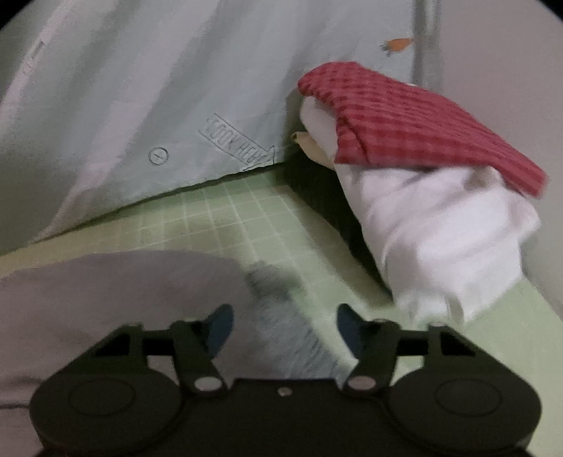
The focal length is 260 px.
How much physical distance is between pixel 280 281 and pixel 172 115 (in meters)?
0.268

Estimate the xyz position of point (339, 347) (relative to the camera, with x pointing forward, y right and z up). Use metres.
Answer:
(0.228, 0.048, -0.097)

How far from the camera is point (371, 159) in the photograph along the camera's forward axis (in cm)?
19.7

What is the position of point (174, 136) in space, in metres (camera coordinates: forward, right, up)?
(0.333, -0.165, 0.155)

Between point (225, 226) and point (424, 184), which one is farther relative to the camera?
point (225, 226)

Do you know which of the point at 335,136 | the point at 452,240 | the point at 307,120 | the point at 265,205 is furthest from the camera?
the point at 265,205

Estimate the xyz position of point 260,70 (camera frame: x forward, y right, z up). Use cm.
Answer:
(30.8, -3.9, 24.1)

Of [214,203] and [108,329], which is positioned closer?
[108,329]

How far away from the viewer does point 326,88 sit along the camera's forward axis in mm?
248

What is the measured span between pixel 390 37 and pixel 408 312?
432 mm

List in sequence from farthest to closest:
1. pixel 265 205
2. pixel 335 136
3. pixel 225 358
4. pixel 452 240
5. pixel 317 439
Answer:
pixel 265 205 > pixel 335 136 > pixel 225 358 > pixel 452 240 > pixel 317 439

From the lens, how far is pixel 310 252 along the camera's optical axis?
327mm

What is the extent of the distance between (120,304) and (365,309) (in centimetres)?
27.0

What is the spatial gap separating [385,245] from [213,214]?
0.276 m

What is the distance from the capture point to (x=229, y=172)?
39.9 centimetres

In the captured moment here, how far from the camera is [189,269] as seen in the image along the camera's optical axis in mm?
294

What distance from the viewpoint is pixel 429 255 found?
16.1 centimetres

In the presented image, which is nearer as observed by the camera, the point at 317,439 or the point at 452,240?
the point at 317,439

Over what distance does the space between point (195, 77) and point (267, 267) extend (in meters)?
0.270

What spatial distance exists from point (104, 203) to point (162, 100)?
0.621ft

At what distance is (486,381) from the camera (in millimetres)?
45

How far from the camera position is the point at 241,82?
31.2 centimetres

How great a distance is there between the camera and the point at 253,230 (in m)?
0.356
